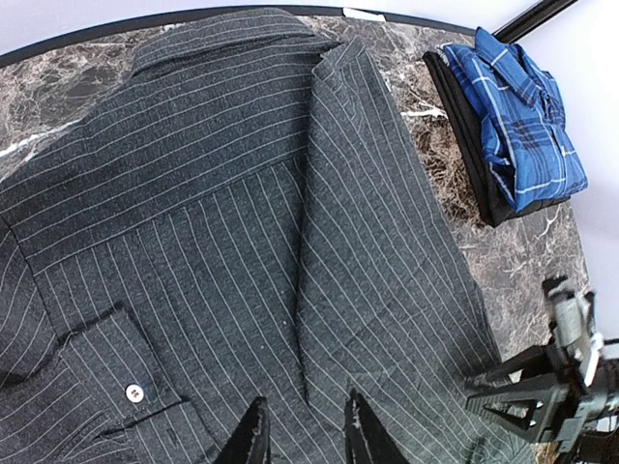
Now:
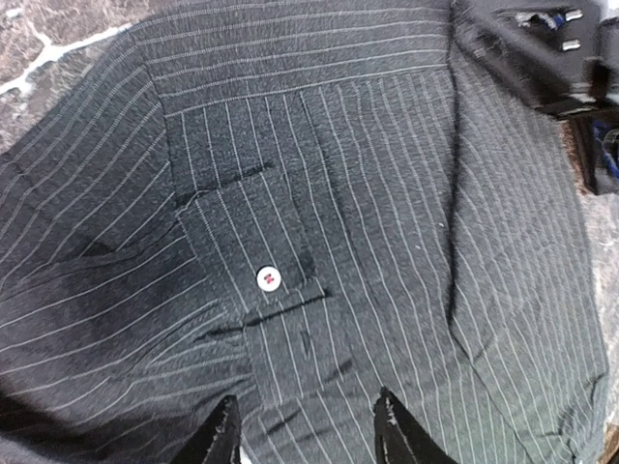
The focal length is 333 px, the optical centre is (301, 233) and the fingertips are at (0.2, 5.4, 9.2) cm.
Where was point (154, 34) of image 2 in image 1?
[11, 200]
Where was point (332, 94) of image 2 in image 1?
[164, 225]
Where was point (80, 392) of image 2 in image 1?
out of view
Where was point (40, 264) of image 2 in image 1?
out of view
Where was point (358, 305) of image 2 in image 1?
[213, 403]
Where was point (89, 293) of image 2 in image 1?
[13, 414]
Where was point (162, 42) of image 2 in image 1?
[19, 205]
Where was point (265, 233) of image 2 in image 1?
[125, 360]
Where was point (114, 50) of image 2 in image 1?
out of view
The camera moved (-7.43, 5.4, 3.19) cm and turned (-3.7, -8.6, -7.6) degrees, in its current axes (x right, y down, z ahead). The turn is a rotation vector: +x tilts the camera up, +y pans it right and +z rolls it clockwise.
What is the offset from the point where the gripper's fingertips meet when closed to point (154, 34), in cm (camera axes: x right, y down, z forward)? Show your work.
Match in image 1: (11, 200)
Lens distortion: too large to triangulate
Estimated depth ≈ 14.4 cm
Right of the camera ≈ -7.9 cm
Down from the camera ≈ -10.7 cm
Offset = (right, down, depth) - fingertips = (-7.9, -10.7, 14.4) - (0.2, 5.4, 9.2) = (-8.1, -16.1, 5.2) cm
Is that point where the fingertips would close? no
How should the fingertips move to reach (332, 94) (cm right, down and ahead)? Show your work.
Match in image 1: (164, 225)
Lens distortion: too large to triangulate
Estimated depth ≈ 18.5 cm
Right of the camera ≈ 1.9 cm
Down from the camera ≈ -8.2 cm
Offset = (right, down, depth) - fingertips = (1.9, -8.2, 18.5) - (0.2, 5.4, 9.2) = (1.7, -13.6, 9.3) cm
Is that point where the fingertips would close? no
